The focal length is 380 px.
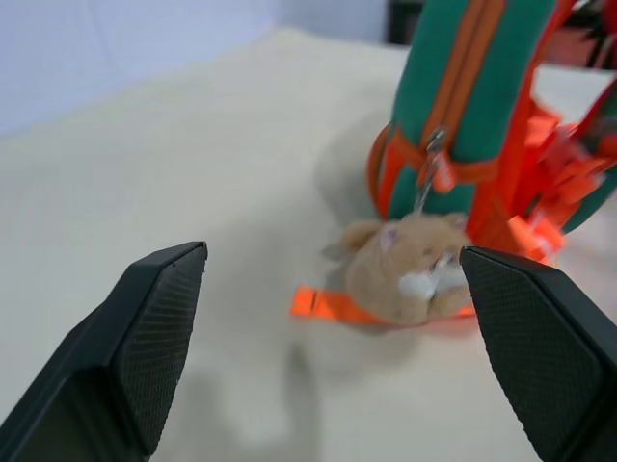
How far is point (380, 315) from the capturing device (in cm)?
21.4

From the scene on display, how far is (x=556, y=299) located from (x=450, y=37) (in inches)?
5.79

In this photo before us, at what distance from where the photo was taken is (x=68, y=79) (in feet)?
1.729

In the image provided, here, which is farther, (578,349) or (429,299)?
(429,299)

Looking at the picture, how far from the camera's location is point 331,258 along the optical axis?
275 millimetres

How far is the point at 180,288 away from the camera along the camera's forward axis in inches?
3.31

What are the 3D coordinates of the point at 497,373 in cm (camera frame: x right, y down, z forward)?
(4.3, 3.2, 8.6)

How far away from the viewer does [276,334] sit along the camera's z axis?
0.751ft

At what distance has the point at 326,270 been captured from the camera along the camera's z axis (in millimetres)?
266

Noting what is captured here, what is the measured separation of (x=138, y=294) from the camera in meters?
0.069

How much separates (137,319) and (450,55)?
0.176 m

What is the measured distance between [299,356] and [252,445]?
52mm

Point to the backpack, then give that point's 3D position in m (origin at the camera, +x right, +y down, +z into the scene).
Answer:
[462,106], at (0.074, -0.061, 0.182)

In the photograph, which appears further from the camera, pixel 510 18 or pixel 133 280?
pixel 510 18

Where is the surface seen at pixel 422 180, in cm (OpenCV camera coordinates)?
(6.1, -2.8, 20.4)

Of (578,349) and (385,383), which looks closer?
(578,349)

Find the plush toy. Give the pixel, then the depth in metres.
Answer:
[409, 269], 0.195 metres

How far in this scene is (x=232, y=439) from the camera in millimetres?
183

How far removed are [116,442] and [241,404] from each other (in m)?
0.144
